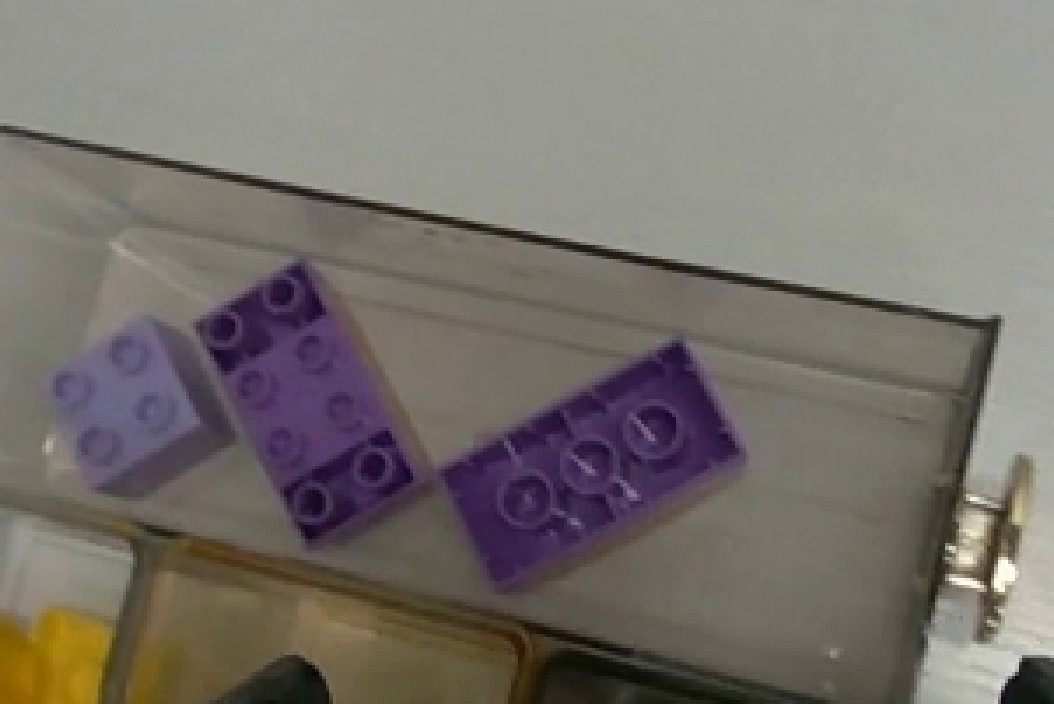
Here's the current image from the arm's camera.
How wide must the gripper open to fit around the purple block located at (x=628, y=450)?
approximately 3.2 cm
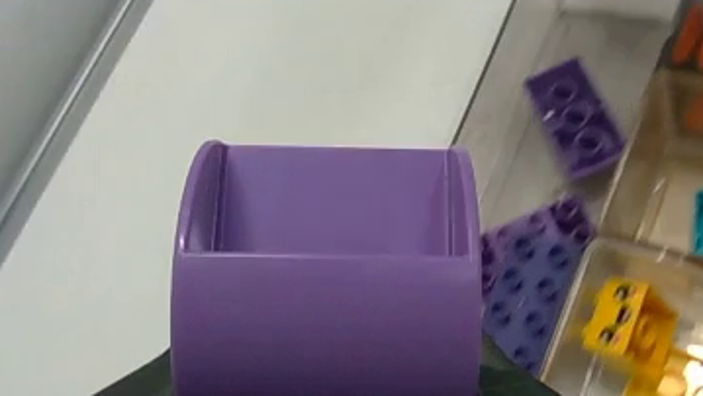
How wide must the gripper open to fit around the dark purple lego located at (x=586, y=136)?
approximately 3.0 cm
